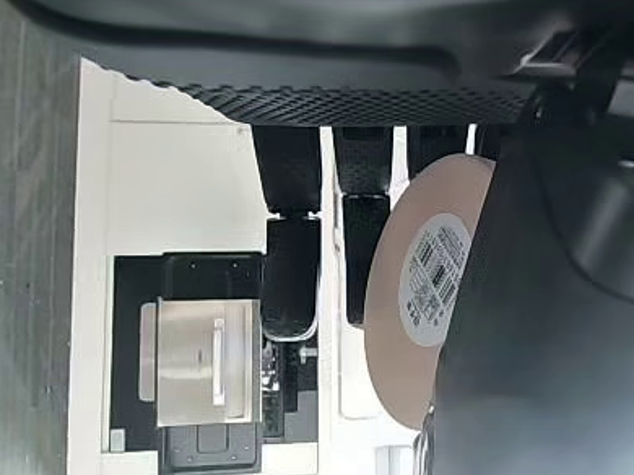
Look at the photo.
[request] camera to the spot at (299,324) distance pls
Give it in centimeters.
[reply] 16.5 cm.
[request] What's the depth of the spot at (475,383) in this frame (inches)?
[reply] 3.1 in.
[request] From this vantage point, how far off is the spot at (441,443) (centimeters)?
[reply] 8.7 cm.
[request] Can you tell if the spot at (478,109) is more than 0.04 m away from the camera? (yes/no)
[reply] Yes.
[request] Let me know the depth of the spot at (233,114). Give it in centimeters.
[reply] 11.0 cm.
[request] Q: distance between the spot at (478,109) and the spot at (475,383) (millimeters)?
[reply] 52 mm.
